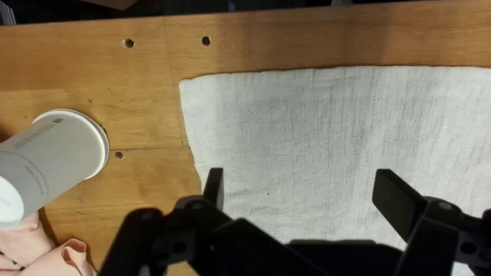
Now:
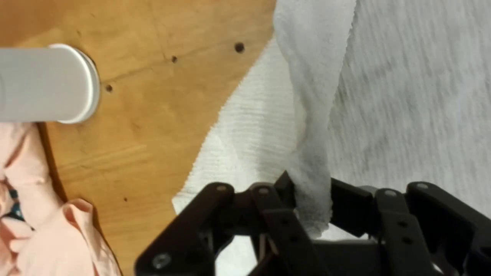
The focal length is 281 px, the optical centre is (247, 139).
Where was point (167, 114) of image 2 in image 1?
[177, 185]
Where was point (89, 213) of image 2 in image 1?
[85, 252]
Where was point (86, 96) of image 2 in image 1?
[99, 161]
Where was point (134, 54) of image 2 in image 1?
[151, 134]
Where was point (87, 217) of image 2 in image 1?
[84, 256]
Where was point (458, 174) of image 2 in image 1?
hidden
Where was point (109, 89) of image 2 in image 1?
[119, 156]
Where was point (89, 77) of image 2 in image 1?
[102, 146]
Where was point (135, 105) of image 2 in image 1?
[145, 173]
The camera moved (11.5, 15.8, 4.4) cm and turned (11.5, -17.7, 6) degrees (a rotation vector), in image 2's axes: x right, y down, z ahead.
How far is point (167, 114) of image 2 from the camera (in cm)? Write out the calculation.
Same point in image 1: (177, 185)
Lens distortion: small
Without the rotation = (177, 185) rotated by (-11.5, 17.7, -6) degrees = (272, 247)
Parallax in y = 247 - 114 = 133 px
Pixels from centre = 247 - 139 = 108 px
Depth = (focal length * move down - pixels from centre * move ahead) / parallax = (281 * 15.8 - 108 * 4.4) / 133 = (4439.8 - 475.2) / 133 = 3964.6 / 133 = 29.8 cm
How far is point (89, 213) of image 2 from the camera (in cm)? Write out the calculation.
Same point in image 1: (85, 252)
Lens distortion: small
Without the rotation = (85, 252) rotated by (-11.5, 17.7, -6) degrees = (190, 318)
Parallax in y = 318 - 213 = 105 px
Pixels from centre = 318 - 139 = 179 px
Depth = (focal length * move down - pixels from centre * move ahead) / parallax = (281 * 15.8 - 179 * 4.4) / 105 = (4439.8 - 787.6) / 105 = 3652.2 / 105 = 34.8 cm
